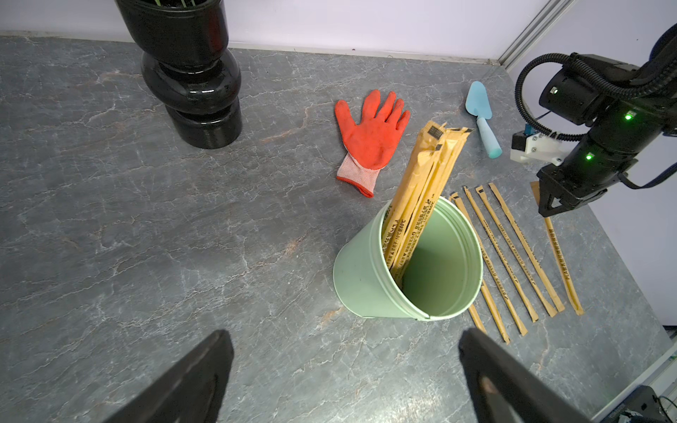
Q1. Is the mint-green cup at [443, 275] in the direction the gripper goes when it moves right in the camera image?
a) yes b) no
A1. a

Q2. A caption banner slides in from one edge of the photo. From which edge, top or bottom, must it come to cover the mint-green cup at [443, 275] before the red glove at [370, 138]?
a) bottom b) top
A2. a

